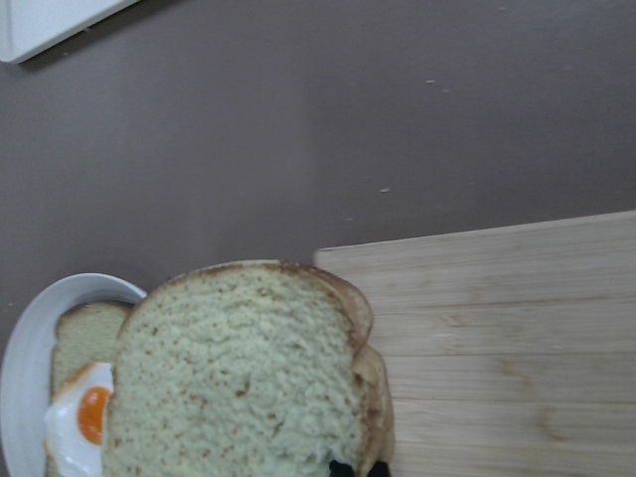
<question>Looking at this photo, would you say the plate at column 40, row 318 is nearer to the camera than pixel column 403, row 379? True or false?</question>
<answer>false</answer>
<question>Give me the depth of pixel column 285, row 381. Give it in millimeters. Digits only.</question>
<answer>137</answer>
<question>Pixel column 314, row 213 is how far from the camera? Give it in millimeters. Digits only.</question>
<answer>299</answer>
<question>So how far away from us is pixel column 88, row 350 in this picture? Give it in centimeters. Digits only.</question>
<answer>33.9</answer>
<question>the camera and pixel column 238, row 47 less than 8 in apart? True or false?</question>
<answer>false</answer>
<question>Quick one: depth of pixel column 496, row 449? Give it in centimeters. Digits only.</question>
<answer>23.0</answer>
